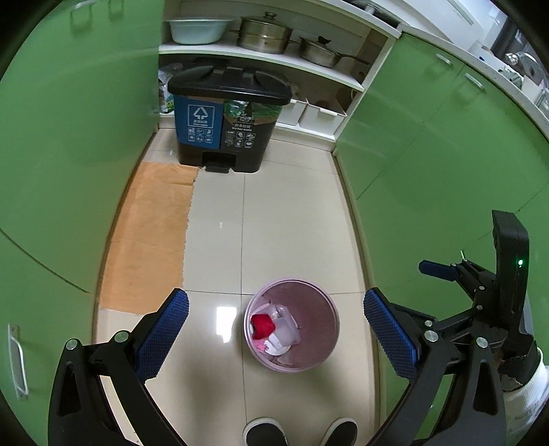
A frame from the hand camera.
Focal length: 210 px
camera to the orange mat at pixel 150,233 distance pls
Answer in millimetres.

About 614 millimetres.

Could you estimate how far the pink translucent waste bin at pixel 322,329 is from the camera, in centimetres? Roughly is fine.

About 48 centimetres.

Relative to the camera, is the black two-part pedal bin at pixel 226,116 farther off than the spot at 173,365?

Yep.

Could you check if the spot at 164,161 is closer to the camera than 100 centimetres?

Yep.

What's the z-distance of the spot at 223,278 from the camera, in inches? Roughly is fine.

About 24 inches.

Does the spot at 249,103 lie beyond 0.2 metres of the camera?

Yep.

